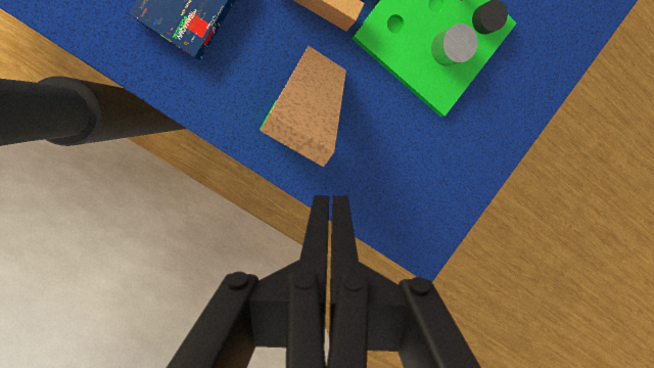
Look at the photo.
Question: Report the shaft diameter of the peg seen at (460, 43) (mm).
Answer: 51 millimetres

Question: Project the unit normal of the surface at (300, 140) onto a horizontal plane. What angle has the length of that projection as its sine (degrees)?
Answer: 26 deg

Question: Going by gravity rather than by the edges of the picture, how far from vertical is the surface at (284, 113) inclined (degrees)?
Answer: 27 deg

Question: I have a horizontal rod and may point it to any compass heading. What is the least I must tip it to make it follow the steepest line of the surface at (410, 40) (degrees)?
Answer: 0 deg

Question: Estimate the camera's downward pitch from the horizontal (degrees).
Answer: 76 deg

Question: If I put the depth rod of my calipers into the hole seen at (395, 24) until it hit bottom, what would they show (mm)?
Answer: 12 millimetres

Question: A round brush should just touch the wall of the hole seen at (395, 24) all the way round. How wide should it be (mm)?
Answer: 26 millimetres

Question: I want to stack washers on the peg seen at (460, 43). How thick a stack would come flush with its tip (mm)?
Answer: 38 millimetres

